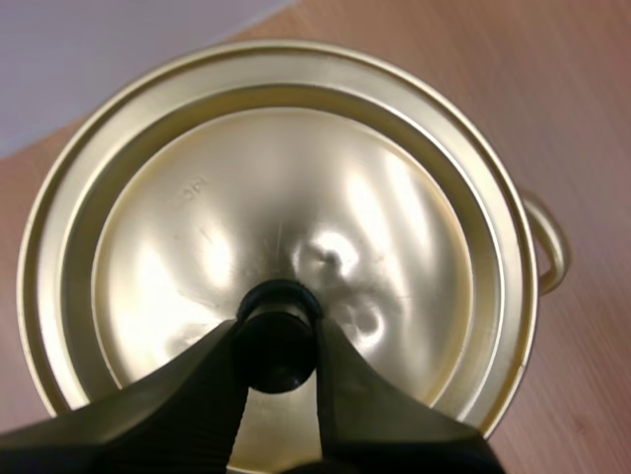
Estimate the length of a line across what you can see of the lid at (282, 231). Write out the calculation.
True size ≈ 17.6 cm
Edge pixels: (29, 220), (530, 243)
Size in pixels = √((530 - 29)² + (243 - 220)²) = 502 px
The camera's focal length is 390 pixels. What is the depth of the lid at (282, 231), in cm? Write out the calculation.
Depth = focal length × true size / size in pixels = 390 × 17.6 / 502 = 13.7 cm
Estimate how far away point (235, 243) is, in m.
0.147
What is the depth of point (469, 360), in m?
0.141
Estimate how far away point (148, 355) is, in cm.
14.7
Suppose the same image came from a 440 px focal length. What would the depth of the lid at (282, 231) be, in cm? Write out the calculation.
Depth = focal length × true size / size in pixels = 440 × 17.6 / 502 = 15.4 cm
